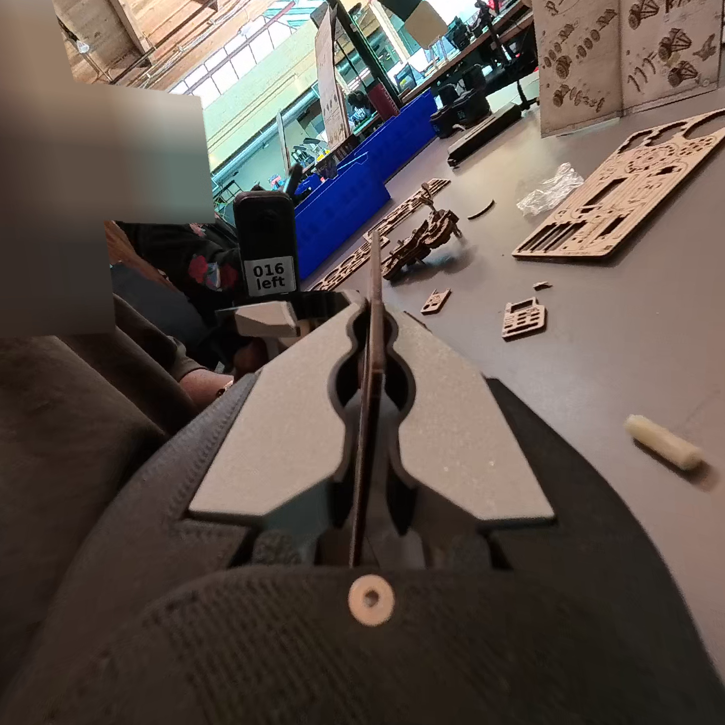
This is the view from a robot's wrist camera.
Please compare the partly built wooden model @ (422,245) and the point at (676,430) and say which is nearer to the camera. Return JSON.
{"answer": "point at (676,430)"}
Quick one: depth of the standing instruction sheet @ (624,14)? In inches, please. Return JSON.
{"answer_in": 12.8}
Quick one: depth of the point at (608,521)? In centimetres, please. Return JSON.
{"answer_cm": 6.4}
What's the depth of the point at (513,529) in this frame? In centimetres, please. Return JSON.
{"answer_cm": 6.4}
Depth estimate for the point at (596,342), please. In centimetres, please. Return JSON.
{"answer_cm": 20.4}
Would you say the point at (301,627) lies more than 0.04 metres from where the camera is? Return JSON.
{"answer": true}
